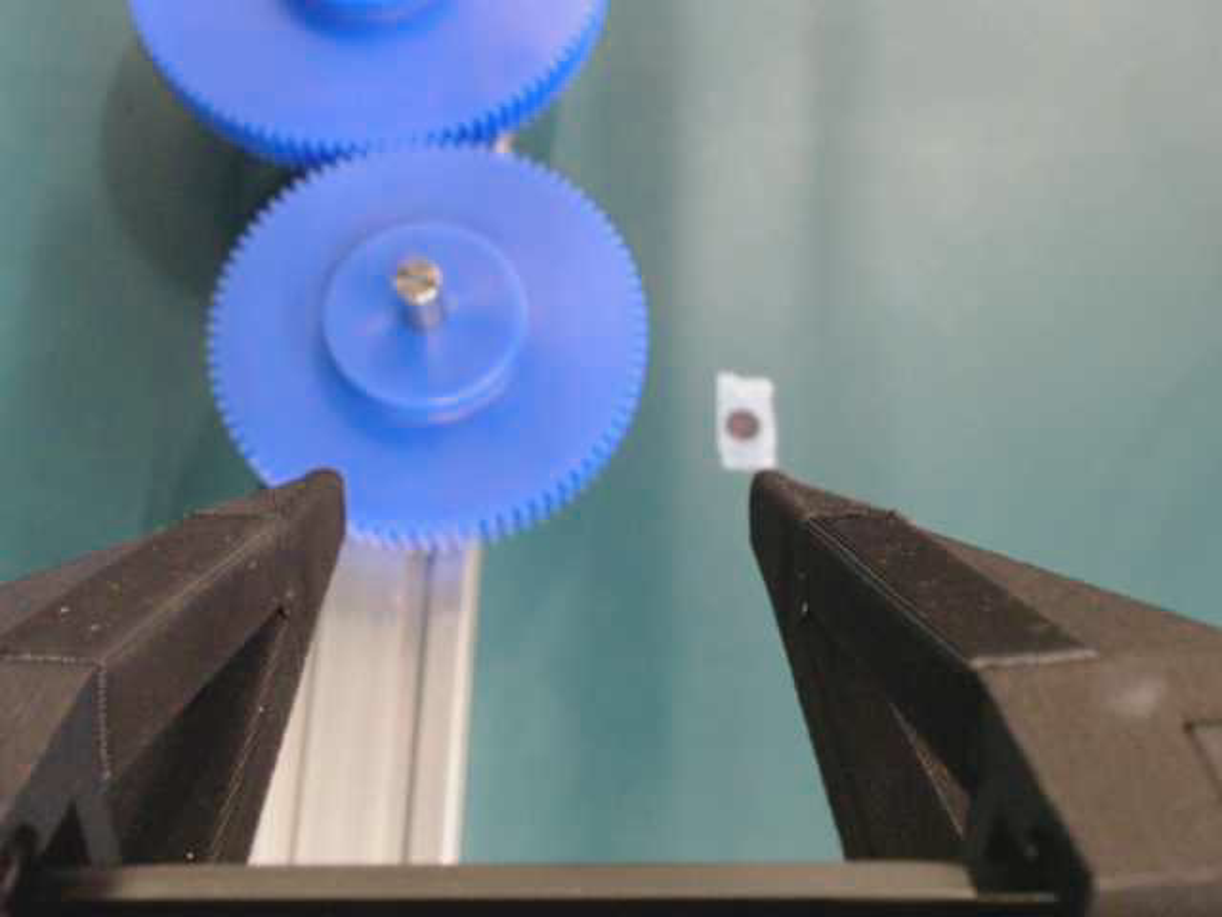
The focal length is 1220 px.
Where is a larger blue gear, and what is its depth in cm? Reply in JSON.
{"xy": [302, 85], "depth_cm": 37.8}
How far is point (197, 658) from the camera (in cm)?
11.5
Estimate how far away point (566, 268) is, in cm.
35.3
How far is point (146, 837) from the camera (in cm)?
12.2
